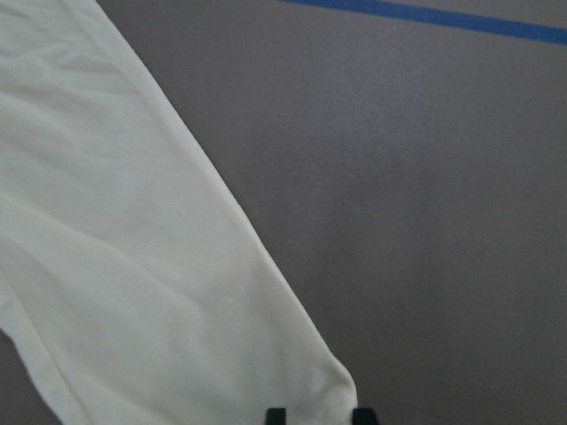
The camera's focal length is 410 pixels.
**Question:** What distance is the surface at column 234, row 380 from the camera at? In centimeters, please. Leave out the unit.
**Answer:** 16.0

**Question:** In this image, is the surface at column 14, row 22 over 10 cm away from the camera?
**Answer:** yep

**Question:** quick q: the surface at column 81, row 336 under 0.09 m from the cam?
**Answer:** nope

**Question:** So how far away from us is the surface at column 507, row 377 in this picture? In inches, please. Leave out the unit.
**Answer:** 6.2

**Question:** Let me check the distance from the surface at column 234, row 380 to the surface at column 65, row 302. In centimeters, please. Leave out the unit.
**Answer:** 7.9

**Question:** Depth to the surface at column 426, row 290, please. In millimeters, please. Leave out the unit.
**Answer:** 169

